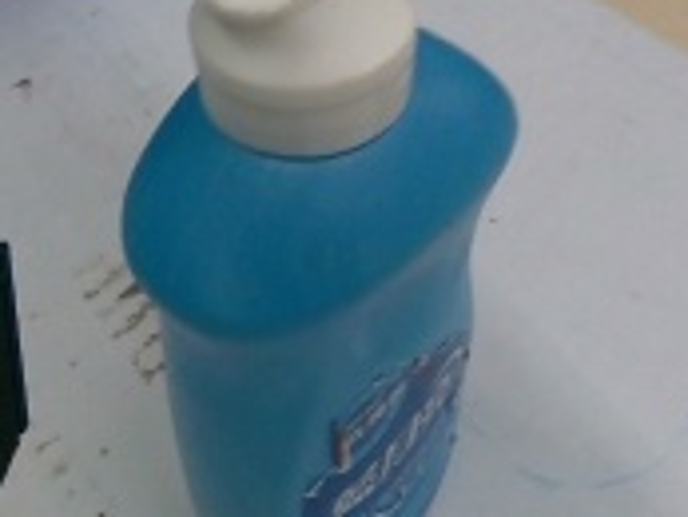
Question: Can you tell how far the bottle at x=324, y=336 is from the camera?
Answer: 14.1 cm

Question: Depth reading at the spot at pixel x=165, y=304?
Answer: 13.7 cm

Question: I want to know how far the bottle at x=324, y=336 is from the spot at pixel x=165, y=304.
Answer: 2.6 cm

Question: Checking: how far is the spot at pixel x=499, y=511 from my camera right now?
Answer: 27.3 cm

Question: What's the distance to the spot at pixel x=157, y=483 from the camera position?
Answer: 27.7 cm

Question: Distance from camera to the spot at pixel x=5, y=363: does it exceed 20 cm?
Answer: no

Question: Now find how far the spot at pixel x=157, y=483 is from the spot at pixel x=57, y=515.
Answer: 3.3 cm

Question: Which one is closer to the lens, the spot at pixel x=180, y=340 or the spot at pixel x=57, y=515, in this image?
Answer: the spot at pixel x=180, y=340

